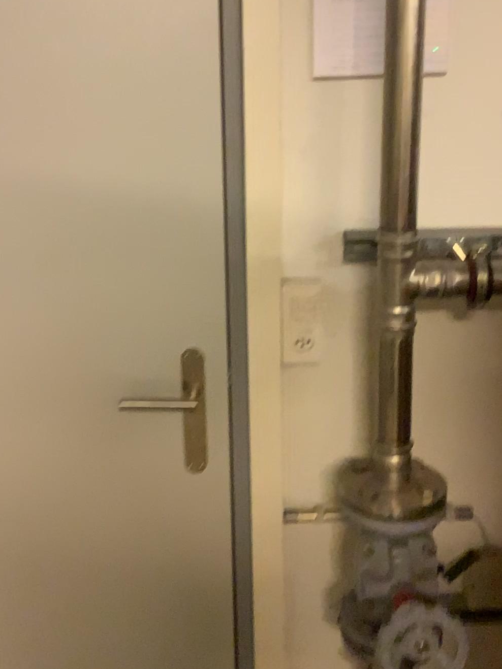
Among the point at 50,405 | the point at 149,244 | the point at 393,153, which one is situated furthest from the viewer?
the point at 50,405

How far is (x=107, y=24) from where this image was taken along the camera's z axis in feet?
4.09

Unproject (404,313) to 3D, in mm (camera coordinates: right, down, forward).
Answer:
(215, -29, 1140)

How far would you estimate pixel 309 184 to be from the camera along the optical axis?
1342 millimetres

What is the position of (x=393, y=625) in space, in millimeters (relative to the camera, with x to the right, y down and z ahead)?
(213, 435, 1246)

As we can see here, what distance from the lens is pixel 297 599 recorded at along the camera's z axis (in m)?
1.59

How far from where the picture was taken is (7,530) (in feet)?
4.98

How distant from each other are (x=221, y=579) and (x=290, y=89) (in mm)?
903

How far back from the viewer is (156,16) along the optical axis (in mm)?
1244

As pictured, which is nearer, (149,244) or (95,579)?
(149,244)

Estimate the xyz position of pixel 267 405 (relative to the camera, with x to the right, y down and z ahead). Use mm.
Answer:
(29, 124, 1443)

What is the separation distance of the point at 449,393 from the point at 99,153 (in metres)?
0.74

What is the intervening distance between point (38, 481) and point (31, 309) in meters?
0.32

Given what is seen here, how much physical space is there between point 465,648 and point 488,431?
0.44m

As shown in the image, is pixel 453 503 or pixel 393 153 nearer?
pixel 393 153

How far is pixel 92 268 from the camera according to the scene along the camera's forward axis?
1.36 meters

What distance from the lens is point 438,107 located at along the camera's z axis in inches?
51.5

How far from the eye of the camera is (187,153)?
1311mm

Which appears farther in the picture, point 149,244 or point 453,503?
point 453,503

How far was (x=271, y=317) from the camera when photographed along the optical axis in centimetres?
138

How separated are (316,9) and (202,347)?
59cm

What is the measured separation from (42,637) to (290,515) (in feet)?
1.75

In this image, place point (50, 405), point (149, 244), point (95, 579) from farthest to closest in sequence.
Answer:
point (95, 579) > point (50, 405) > point (149, 244)
